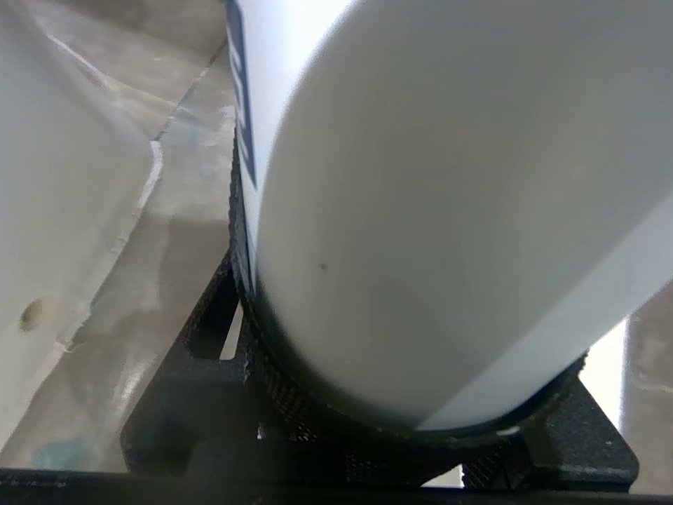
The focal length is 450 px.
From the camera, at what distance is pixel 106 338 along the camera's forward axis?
25.1 centimetres

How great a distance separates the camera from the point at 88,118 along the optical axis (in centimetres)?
21.1

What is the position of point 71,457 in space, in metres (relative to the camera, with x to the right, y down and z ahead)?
(-0.138, 0.107, 0.227)

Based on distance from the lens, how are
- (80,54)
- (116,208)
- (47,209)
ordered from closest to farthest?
1. (47,209)
2. (116,208)
3. (80,54)

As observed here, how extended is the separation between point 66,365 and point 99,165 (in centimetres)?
11.3

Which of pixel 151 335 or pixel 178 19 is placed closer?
pixel 151 335

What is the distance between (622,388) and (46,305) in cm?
32.1

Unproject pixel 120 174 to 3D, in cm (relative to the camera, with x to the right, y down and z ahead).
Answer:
(-12.0, -4.3, 24.5)

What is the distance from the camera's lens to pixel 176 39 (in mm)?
329

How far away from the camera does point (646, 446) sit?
24.5cm

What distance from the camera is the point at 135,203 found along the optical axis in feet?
0.880

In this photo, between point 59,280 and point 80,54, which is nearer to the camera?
point 59,280

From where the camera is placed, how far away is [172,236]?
0.275 meters

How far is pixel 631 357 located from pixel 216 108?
12.25 inches

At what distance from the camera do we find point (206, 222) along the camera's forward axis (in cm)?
28.1

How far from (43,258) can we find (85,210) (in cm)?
3.2

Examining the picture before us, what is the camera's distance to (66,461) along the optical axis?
0.228m

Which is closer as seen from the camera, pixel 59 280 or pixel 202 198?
pixel 59 280

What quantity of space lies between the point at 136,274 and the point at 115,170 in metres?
0.063

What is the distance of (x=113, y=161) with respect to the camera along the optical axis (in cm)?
23.4

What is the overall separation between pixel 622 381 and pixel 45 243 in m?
0.324

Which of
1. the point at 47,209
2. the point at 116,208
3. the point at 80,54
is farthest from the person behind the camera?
the point at 80,54

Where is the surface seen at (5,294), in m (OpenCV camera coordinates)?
(-0.145, 0.018, 0.189)
